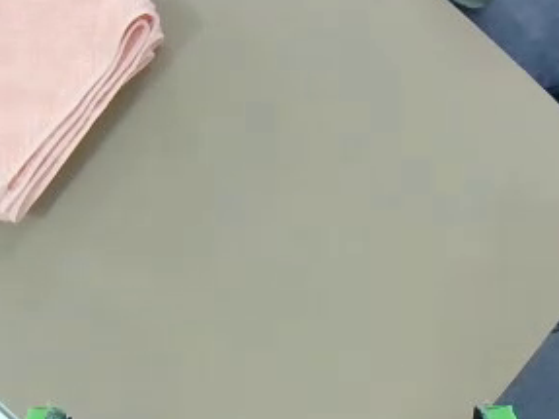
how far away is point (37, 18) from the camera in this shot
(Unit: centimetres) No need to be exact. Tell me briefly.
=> From where the picture was taken, point (37, 18) is about 60 cm away.
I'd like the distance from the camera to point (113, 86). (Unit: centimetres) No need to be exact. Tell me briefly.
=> Along the camera's viewing axis, point (113, 86) is 62 cm out.
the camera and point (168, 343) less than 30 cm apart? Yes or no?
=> no
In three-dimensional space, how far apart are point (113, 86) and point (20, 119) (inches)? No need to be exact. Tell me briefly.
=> From point (113, 86) to point (20, 119) it is 4 in.
